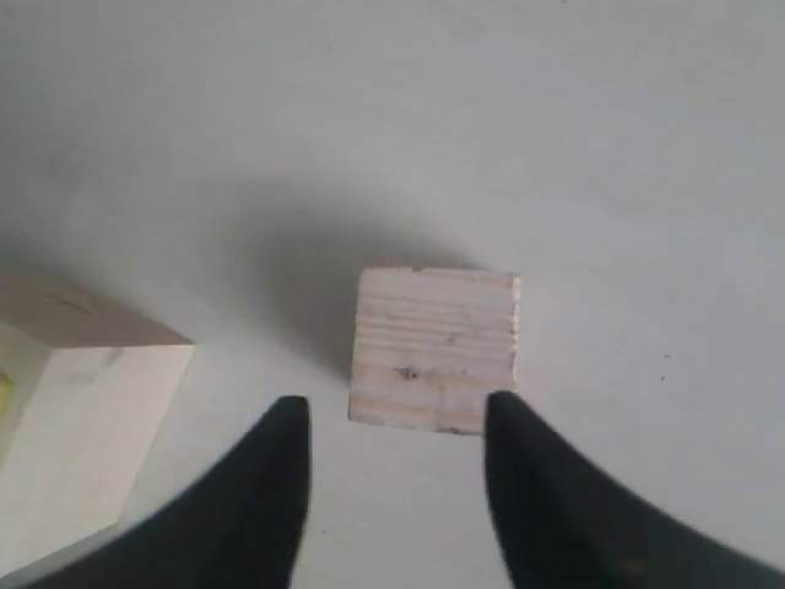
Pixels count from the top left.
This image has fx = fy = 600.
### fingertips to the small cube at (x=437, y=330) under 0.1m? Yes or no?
yes

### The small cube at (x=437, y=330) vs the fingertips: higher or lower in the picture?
higher

